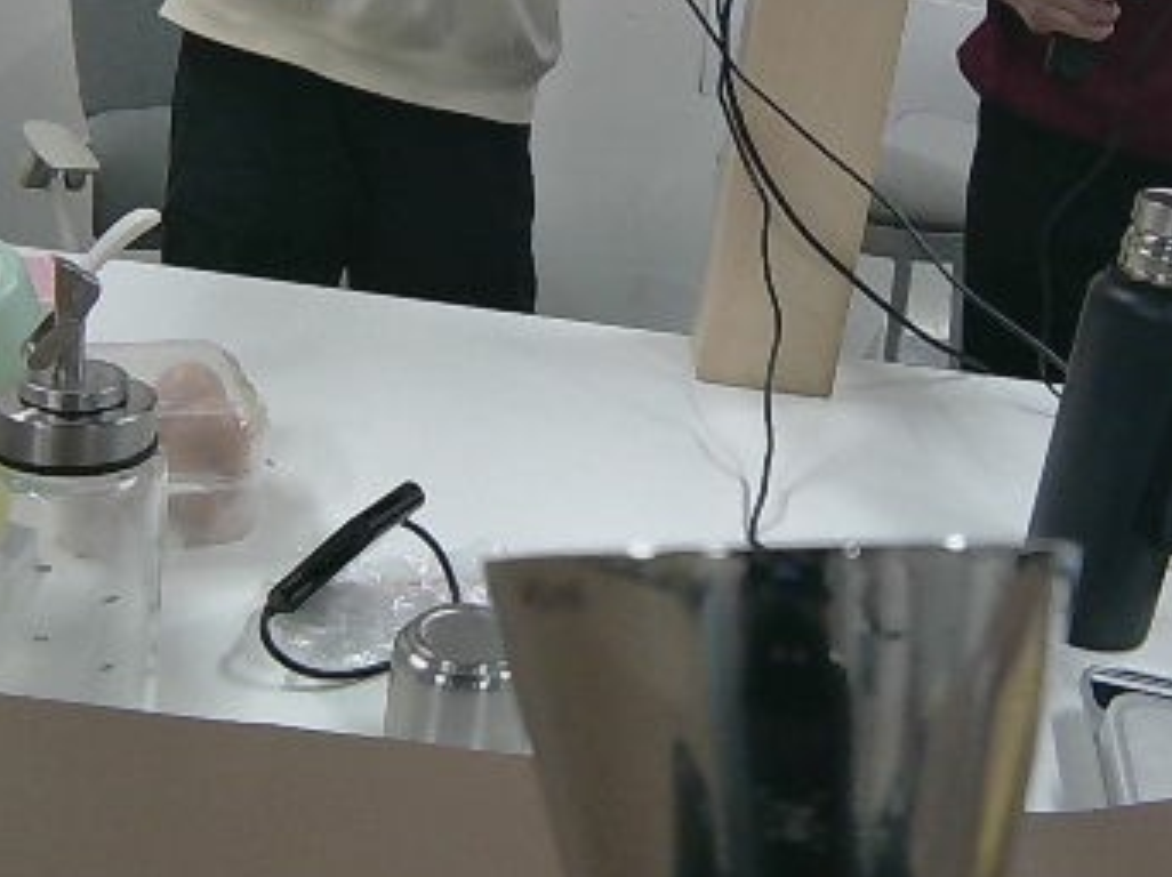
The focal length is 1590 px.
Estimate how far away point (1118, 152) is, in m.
1.431
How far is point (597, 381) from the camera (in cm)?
104.4
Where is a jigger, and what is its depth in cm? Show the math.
Pixel: (779, 731)
Edges: (553, 823), (1012, 823)
Apparent size = 1012 - 553 = 459 px
Real size ≈ 3.7 cm
Depth = focal length · real size / apparent size = 1590 · 3.7 / 459 = 12.8 cm
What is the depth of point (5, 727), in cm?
44.1
